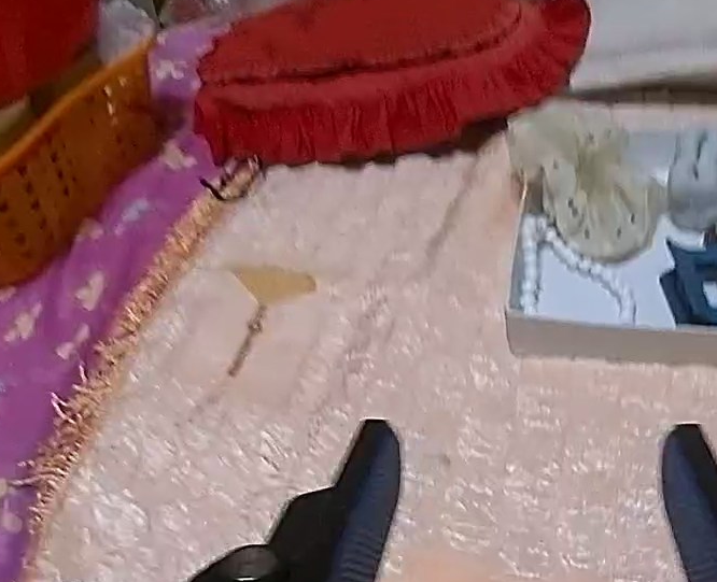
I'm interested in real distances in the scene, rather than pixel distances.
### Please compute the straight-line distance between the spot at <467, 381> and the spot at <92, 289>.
It's about 0.319 metres.

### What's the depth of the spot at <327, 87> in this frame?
The depth is 0.543 metres.

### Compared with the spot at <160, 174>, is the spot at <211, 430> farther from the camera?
nope

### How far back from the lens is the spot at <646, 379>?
The depth is 0.327 metres.

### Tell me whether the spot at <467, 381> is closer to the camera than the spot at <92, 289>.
yep

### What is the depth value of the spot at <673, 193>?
It's about 0.395 metres away.

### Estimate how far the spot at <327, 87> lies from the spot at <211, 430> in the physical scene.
Around 0.306 metres, point to point.

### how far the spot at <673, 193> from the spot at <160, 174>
About 0.466 metres.

